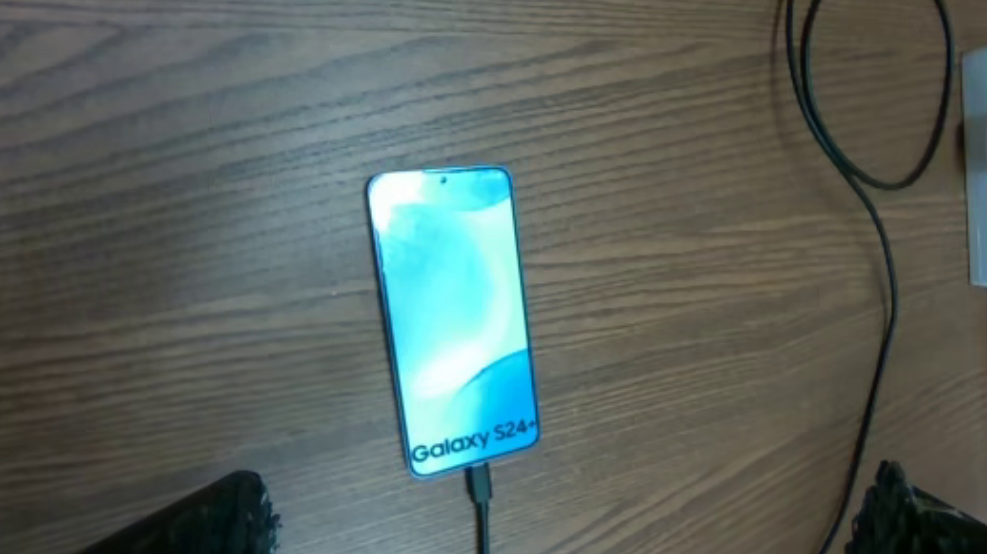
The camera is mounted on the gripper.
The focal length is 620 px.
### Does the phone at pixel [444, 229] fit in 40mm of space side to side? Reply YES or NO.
NO

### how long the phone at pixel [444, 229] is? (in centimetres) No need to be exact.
Around 16cm long.

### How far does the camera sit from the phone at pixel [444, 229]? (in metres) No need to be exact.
About 0.32m from the camera.

